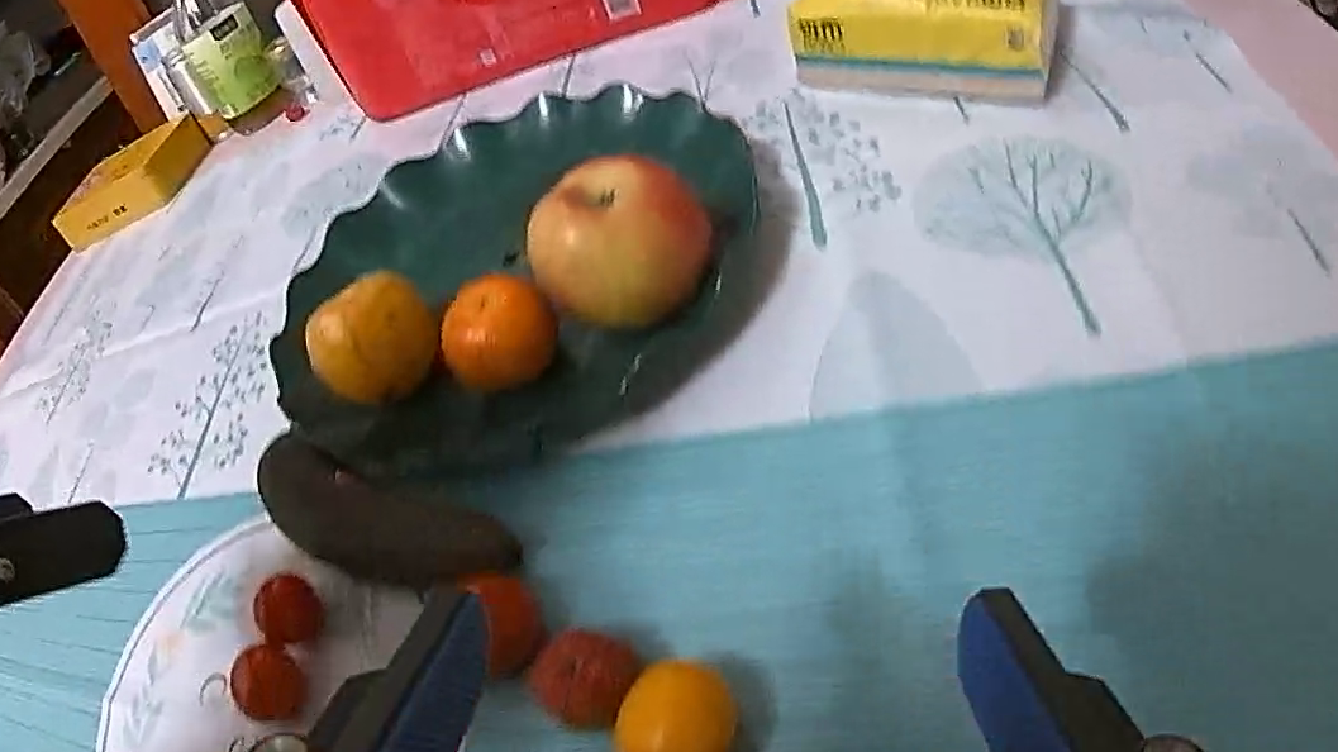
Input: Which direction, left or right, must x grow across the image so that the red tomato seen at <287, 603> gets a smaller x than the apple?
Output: Right
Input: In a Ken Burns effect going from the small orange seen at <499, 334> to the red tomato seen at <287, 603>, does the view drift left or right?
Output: Left
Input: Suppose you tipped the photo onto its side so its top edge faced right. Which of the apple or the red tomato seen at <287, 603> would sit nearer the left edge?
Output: The red tomato
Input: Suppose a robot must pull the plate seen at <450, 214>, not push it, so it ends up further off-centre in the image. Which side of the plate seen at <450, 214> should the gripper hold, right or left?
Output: Left
